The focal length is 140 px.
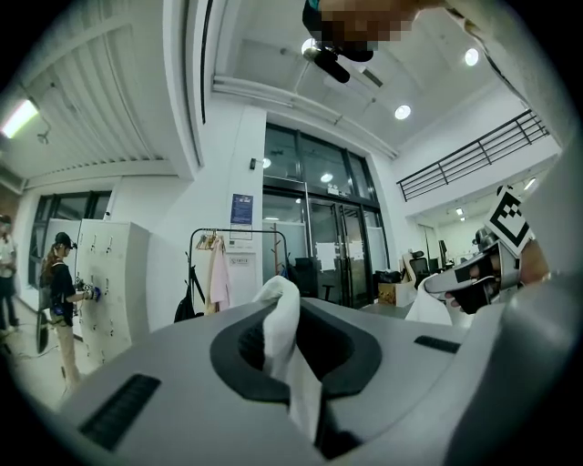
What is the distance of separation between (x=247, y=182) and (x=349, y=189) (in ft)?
9.96

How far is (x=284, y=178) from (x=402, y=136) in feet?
15.85

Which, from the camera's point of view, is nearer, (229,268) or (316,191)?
(229,268)

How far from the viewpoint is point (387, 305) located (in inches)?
105.54

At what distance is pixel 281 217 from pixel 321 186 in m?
1.48

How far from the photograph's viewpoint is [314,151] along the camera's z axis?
3646mm

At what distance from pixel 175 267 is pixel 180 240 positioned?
353 mm

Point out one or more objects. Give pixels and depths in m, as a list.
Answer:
- pale pink garment (219, 272): 1.123 m

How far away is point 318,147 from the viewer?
3.77 metres

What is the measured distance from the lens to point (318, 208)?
3025 millimetres

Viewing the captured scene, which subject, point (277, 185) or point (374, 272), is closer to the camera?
point (277, 185)

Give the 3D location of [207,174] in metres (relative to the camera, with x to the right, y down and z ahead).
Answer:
(-1.300, -0.883, 1.875)

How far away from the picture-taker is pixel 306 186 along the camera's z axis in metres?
2.89

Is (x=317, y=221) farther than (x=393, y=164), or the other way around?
(x=393, y=164)

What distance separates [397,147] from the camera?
4.13m

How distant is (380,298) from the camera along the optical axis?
115.85 inches

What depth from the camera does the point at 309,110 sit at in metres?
2.93

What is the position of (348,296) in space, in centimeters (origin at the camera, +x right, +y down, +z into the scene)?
(129.3, 147.3, 278.7)
